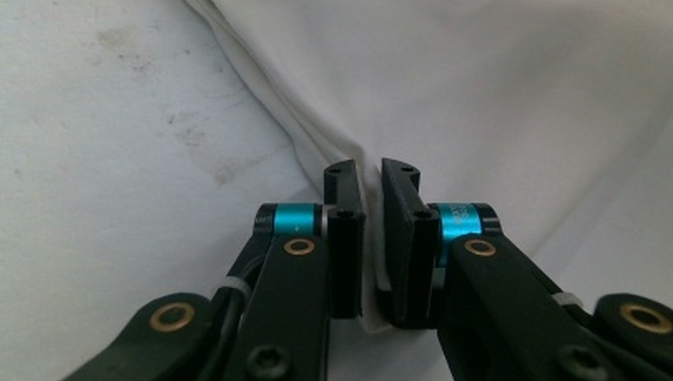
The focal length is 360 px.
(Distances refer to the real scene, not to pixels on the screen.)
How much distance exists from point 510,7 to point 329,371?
0.609ft

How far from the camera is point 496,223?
0.08 meters

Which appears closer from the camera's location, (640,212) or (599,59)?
(640,212)

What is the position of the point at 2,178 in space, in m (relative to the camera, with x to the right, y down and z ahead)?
(-0.090, -0.003, 0.097)

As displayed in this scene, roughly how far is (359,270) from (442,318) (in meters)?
0.02

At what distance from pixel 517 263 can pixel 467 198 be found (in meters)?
0.05

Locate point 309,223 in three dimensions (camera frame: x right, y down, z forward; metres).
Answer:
(-0.006, 0.007, 0.080)

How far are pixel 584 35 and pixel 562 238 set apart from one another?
0.13m

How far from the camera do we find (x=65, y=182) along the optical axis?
10.0 cm

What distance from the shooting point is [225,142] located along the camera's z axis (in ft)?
0.38

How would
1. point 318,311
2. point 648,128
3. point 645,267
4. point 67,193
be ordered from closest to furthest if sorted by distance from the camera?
1. point 318,311
2. point 67,193
3. point 645,267
4. point 648,128

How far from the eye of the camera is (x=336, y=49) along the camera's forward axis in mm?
137

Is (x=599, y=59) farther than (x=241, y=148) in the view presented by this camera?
Yes

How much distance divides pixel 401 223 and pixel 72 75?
115 mm

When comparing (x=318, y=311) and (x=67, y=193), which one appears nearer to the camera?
(x=318, y=311)

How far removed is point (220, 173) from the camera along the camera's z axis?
0.11 m

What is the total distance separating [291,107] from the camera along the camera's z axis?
0.367 ft

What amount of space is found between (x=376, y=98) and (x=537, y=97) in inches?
3.13

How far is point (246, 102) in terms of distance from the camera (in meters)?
0.12

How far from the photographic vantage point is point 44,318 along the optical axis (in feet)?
0.28

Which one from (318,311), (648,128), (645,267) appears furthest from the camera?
(648,128)

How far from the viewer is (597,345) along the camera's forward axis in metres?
0.06

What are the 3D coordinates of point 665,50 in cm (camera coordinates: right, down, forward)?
(18.2, -7.7, 19.8)
